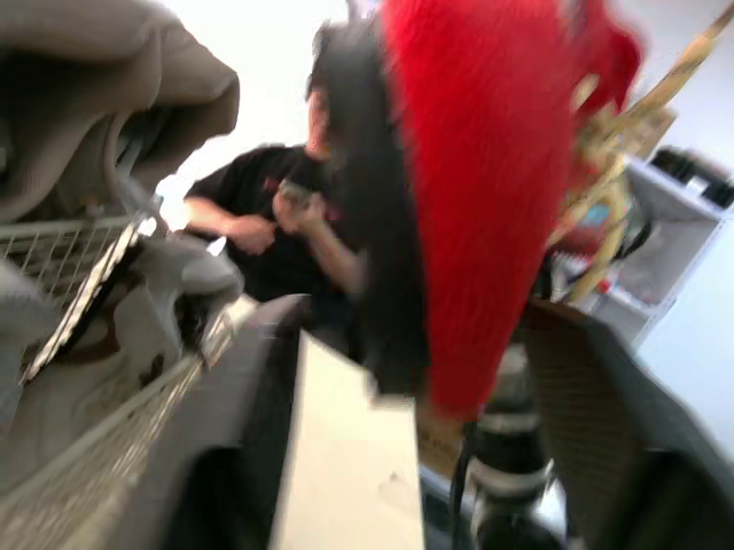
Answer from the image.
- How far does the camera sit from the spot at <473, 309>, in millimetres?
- 85 millimetres.
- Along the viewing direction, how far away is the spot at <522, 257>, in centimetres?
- 8.1 centimetres.
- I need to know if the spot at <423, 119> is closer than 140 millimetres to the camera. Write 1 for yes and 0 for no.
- 1
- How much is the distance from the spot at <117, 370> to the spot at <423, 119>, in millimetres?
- 217 millimetres.
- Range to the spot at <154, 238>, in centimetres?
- 25.4 centimetres.
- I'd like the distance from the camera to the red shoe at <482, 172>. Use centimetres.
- 7.4 centimetres.
